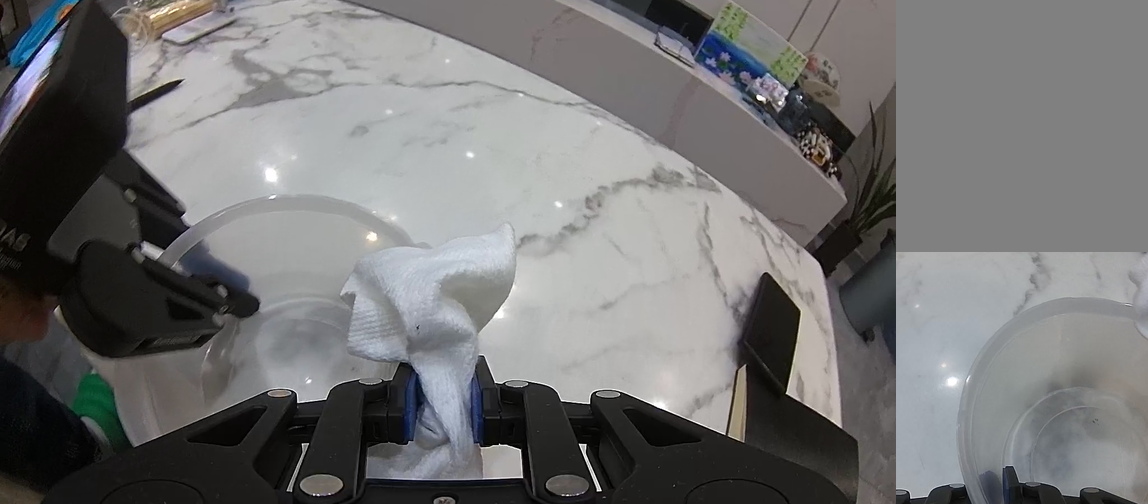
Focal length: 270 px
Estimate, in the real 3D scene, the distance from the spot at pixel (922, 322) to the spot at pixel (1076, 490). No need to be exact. Around 20 cm.
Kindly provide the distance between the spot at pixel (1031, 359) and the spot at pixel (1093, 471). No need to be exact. 8 cm
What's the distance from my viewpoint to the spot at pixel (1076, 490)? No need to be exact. The depth is 16 cm.
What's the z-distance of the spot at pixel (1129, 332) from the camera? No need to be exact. The spot at pixel (1129, 332) sits about 17 cm away.
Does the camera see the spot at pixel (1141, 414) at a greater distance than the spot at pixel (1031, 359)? yes
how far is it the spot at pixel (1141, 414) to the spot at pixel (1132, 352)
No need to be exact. It comes to 5 cm.
